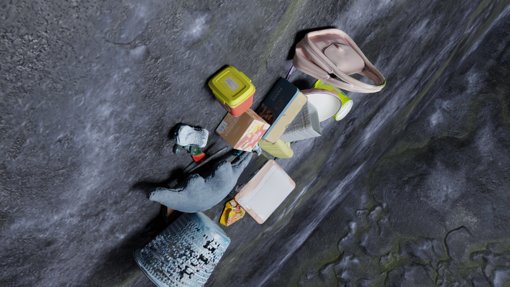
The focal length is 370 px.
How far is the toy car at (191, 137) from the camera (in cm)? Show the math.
Opposite edges: (174, 133), (207, 140)
True size ≈ 7.9 cm
Size in pixels = √((207 - 174)² + (140 - 133)²) = 34 px
Distance = focal length · true size / size in pixels = 370 · 7.9 / 34 = 86.0 cm
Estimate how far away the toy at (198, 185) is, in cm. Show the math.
Opposite edges: (147, 196), (252, 153)
True size ≈ 30.5 cm
Size in pixels = √((252 - 147)² + (196 - 153)²) = 113 px
Distance = focal length · true size / size in pixels = 370 · 30.5 / 113 = 99.9 cm
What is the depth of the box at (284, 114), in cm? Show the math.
Opposite edges: (298, 89), (261, 138)
True size ≈ 17.1 cm
Size in pixels = √((298 - 261)² + (138 - 89)²) = 61 px
Distance = focal length · true size / size in pixels = 370 · 17.1 / 61 = 103.7 cm
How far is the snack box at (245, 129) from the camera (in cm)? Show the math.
Opposite edges: (225, 115), (258, 142)
True size ≈ 11.1 cm
Size in pixels = √((258 - 225)² + (142 - 115)²) = 43 px
Distance = focal length · true size / size in pixels = 370 · 11.1 / 43 = 95.5 cm
